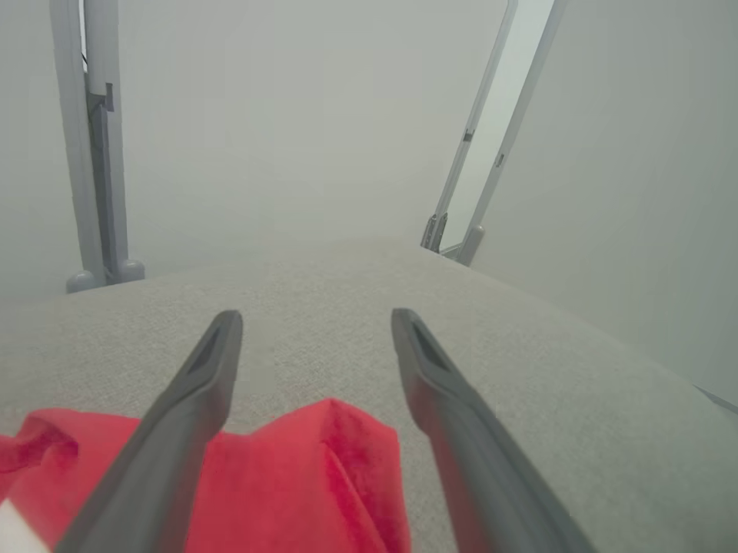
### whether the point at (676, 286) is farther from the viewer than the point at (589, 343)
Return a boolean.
true

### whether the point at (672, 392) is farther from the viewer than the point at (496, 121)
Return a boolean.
false

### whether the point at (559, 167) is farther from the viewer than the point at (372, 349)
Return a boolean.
true

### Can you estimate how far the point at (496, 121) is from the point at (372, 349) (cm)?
roughly 103.7 centimeters

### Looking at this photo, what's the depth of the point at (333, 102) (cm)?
roughly 76.6 centimeters

